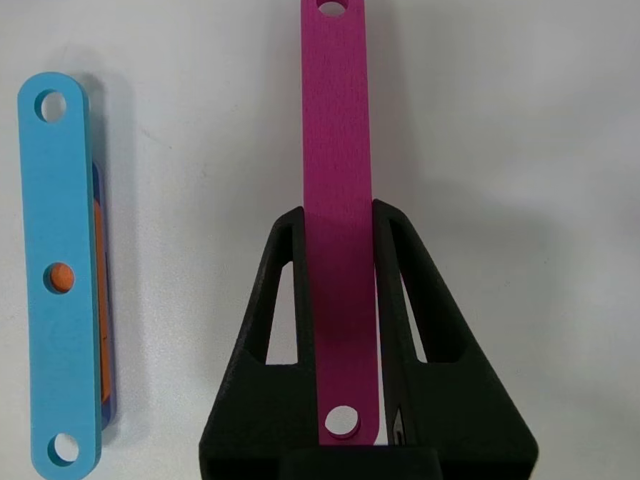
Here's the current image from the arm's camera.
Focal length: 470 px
Q1. what's the real distance the dark pink strip @ (339, 157) to pixel (227, 239)
Reply in plain English.
A1. The segment joining the dark pink strip @ (339, 157) and pixel (227, 239) has a length of 4.3 centimetres.

Q2. Taking 9 centimetres as the threshold, is pixel (626, 457) beyond it from the camera? Return a boolean.
A2. true

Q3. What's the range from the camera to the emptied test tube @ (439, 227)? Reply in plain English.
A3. No emptied test tube in view, so I can't say.

